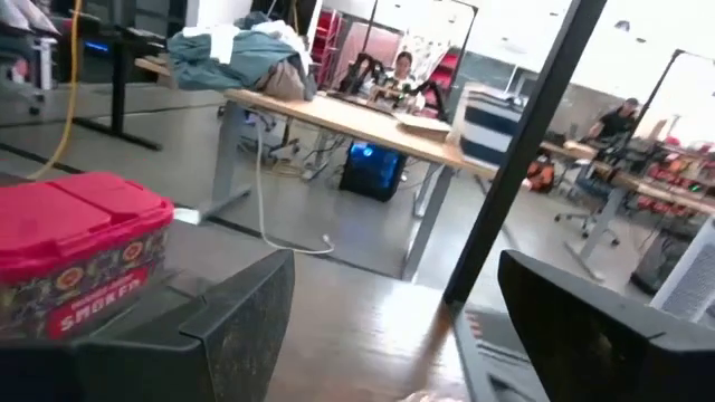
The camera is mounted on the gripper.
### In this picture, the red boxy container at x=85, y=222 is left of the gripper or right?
left

